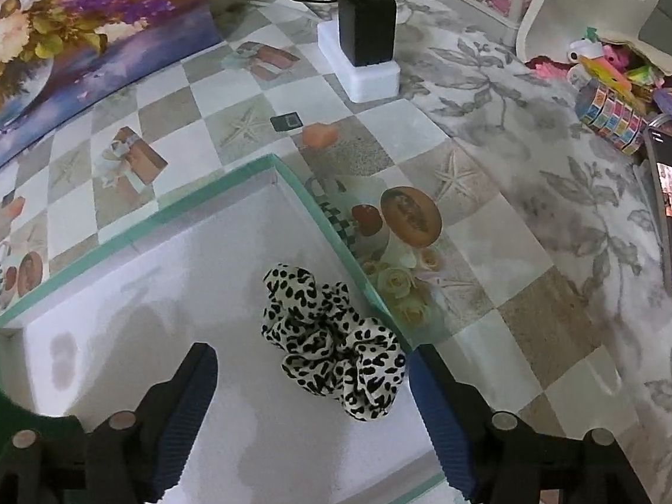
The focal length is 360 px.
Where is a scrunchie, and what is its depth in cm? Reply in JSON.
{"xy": [347, 357], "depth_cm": 18.5}
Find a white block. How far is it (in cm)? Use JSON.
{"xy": [376, 81], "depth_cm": 29.2}
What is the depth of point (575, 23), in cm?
31.7
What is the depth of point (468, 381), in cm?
19.8
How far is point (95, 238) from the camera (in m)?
0.271
